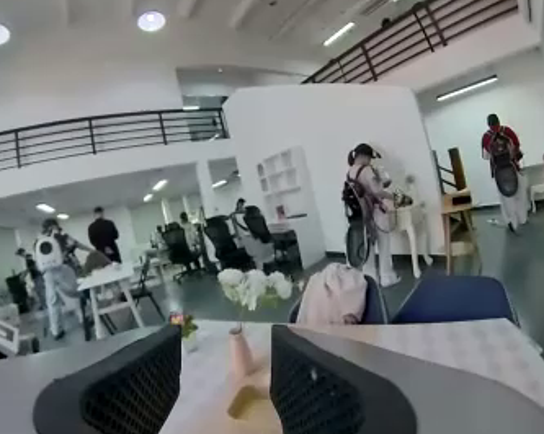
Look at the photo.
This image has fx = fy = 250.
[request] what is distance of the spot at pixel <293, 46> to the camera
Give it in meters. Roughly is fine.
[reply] 7.27 meters
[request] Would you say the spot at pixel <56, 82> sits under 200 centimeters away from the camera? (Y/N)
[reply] N
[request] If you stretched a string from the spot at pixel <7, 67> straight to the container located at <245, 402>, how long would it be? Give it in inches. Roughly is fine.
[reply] 266 inches
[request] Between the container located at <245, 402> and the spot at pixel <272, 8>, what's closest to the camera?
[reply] the container located at <245, 402>
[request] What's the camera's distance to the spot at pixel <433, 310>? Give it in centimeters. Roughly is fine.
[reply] 76 centimeters
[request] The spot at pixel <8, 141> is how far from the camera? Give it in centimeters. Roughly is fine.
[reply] 289 centimeters
